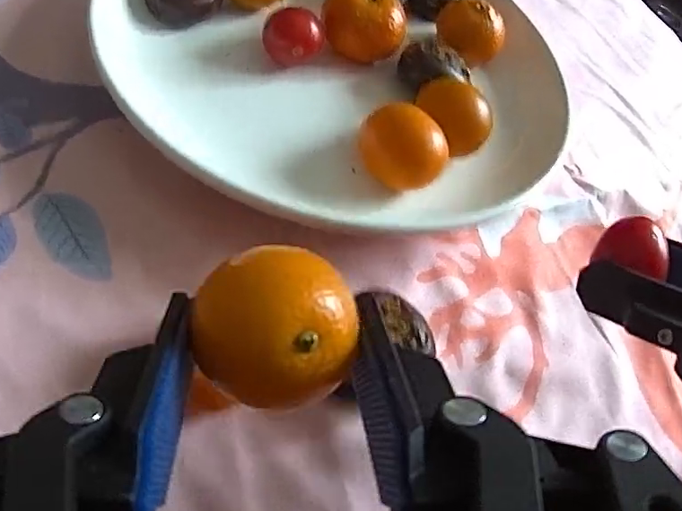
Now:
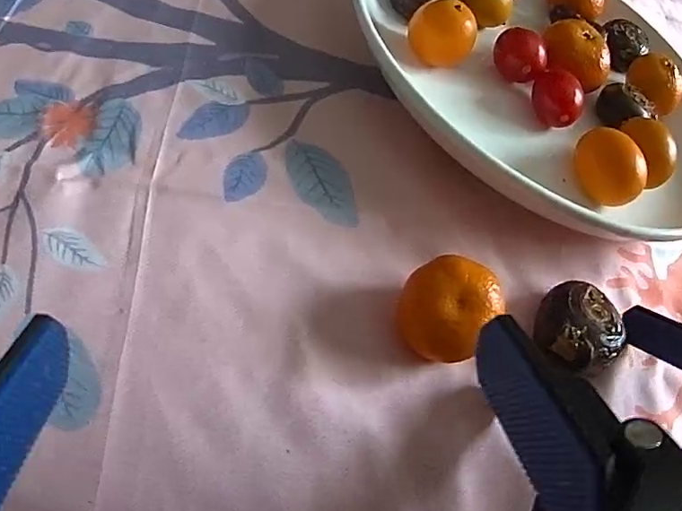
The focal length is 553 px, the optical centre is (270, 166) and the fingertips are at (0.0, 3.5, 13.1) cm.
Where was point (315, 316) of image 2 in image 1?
[72, 379]
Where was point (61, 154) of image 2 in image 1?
out of view
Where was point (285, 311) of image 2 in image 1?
[43, 379]
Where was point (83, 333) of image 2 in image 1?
out of view
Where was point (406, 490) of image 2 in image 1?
out of view
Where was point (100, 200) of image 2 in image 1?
out of view
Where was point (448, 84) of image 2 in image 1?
[203, 89]
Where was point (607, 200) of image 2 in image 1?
[403, 185]
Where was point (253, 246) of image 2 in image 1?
[6, 317]
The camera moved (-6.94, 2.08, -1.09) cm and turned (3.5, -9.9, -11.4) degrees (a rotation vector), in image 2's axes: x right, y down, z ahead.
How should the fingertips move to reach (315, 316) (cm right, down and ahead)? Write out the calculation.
Same point in image 1: (72, 379)
Lens distortion: too large to triangulate
Depth ~ 19.1 cm
Right of the camera = (x - centre x) * depth / focal length = (315 - 270) * 19.1 / 553 = 1.6 cm
Down from the camera = (y - centre y) * depth / focal length = (316 - 166) * 19.1 / 553 = 5.2 cm
From the fingertips = (right, down, depth) - fingertips = (1.6, 5.2, 19.1) - (0.0, 3.5, 13.1) = (1.6, 1.7, 6.0) cm
Would closing now pinch that exact spot? no
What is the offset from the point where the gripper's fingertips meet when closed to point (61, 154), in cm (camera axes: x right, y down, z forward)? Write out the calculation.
Same point in image 1: out of view, so can't triangulate
Depth ~ 21.7 cm
Right of the camera ~ -8.6 cm
Down from the camera ~ -0.5 cm
From the fingertips = (right, down, depth) - fingertips = (-8.6, -0.5, 21.7) - (0.0, 3.5, 13.1) = (-8.6, -4.0, 8.6) cm
Would closing now pinch that exact spot? no
